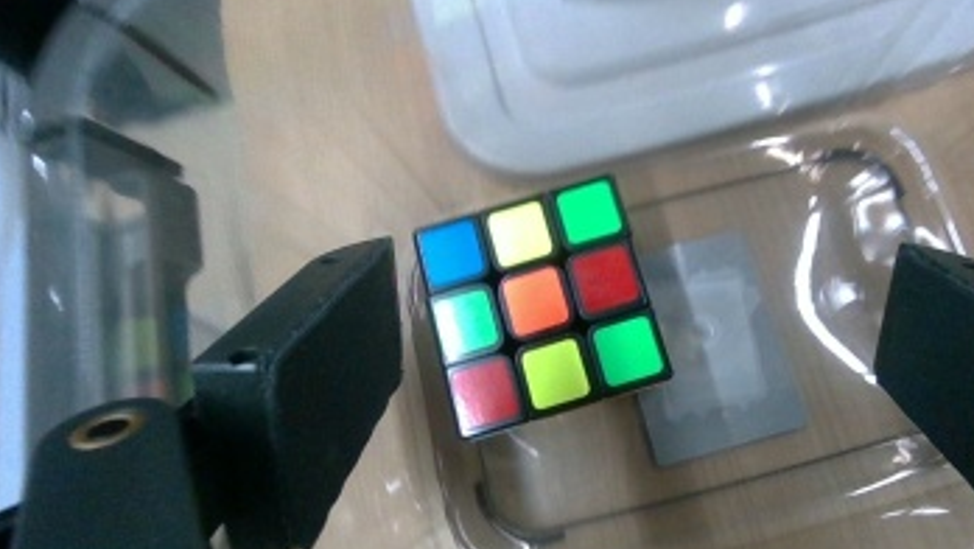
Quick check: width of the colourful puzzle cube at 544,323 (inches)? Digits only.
2.1

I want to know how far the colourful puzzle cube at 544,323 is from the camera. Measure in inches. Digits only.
6.0

